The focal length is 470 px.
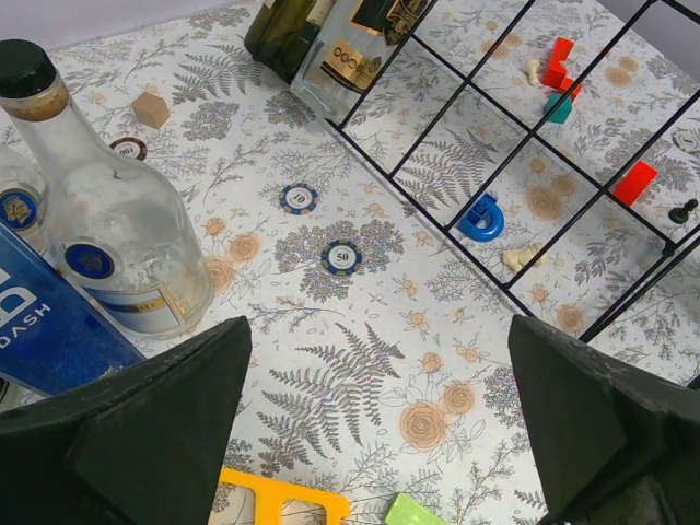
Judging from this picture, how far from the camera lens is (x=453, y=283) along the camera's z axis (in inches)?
18.38

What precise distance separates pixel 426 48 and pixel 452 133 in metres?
0.15

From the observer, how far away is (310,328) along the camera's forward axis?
436mm

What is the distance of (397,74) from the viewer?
0.61 metres

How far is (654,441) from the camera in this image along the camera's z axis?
6.8cm

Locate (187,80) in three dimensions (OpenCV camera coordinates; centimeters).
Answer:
(-19.3, -21.8, 57.9)

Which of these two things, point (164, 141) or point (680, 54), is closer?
point (164, 141)

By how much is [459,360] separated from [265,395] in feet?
0.58

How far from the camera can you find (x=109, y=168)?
29.0cm

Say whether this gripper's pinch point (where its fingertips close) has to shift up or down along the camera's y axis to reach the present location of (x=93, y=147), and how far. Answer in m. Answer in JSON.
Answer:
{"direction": "up", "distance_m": 0.085}

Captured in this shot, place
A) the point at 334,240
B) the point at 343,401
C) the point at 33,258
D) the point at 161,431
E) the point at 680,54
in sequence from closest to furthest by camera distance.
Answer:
the point at 161,431
the point at 33,258
the point at 343,401
the point at 334,240
the point at 680,54

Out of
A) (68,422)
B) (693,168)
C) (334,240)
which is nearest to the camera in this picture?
(68,422)

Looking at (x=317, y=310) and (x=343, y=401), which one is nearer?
(x=343, y=401)

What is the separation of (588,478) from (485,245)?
0.42 metres

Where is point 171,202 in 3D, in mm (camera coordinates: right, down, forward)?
(-120, -40, 329)

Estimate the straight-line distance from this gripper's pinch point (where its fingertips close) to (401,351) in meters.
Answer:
0.29

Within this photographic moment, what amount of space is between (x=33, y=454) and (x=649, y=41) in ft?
2.93

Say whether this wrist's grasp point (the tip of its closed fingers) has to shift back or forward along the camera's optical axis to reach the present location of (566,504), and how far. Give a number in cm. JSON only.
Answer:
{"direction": "back", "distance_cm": 4.7}

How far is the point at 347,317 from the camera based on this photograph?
0.44 meters

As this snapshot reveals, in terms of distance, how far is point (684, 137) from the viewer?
593 millimetres

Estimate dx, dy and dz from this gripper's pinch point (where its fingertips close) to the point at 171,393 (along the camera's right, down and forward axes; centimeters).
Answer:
(-4.5, 0.6, -5.2)

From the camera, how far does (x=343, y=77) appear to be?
0.49 meters

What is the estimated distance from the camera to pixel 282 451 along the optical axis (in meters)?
0.38

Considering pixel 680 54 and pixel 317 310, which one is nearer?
pixel 317 310

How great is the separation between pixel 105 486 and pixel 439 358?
0.38m

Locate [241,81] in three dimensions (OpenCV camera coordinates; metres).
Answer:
(-0.131, -0.220, 0.584)

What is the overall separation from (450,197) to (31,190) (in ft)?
1.24
